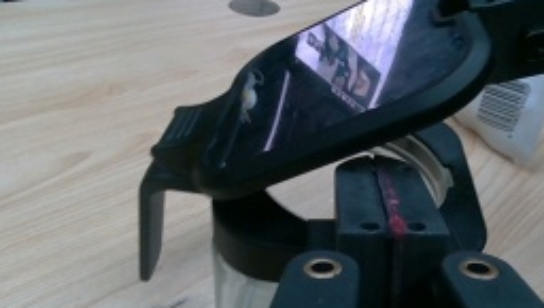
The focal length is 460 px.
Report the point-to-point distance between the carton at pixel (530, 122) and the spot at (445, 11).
Roughly 185 mm
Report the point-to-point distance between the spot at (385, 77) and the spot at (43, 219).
Roughly 183 mm
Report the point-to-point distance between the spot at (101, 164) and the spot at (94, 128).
Roughly 36 mm
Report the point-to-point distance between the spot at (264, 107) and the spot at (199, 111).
Roughly 27 mm
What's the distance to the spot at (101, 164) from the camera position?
Roughly 257 mm
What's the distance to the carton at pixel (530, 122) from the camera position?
Roughly 263 mm
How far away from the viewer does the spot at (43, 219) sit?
Roughly 224 mm
